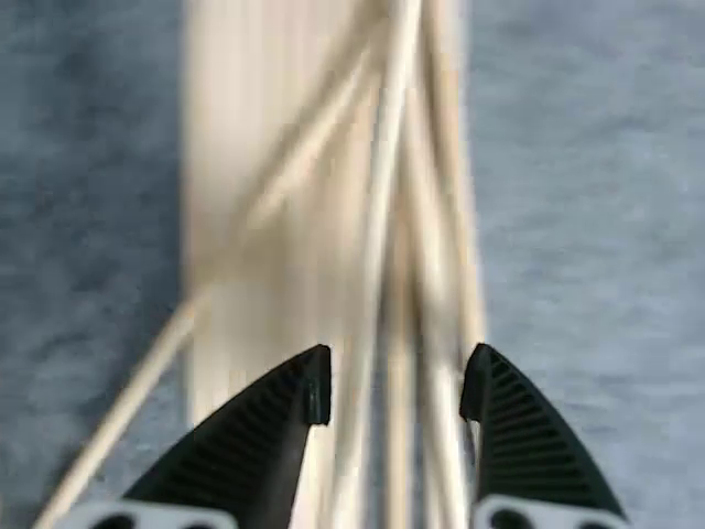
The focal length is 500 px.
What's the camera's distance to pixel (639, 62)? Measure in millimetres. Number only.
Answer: 137
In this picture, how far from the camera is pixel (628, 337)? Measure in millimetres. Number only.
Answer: 145
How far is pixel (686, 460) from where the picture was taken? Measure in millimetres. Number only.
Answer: 150
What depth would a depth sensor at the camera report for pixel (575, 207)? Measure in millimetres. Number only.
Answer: 141
